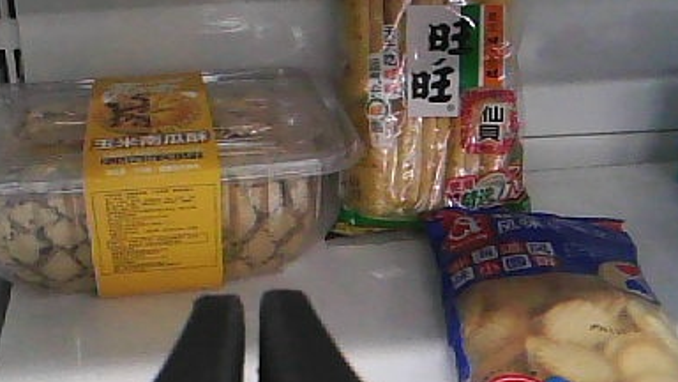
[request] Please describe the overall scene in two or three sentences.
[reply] Three packaged snack items rest on a pale shelf: a clear plastic container with a yellow label on the left, an upright clear bag of rice crackers at the back, and a blue bag of round, pale snacks on the right. The two dark fingers of a gripper extend into view from the bottom edge.
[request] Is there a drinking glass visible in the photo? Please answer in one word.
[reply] No
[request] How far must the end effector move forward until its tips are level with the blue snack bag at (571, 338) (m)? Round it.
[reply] Something like 0.25 m.
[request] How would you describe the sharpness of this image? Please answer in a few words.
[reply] Somewhat soft and grainy.
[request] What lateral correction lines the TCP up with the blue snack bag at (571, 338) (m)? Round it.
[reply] Looks like 0.15 m to the right.
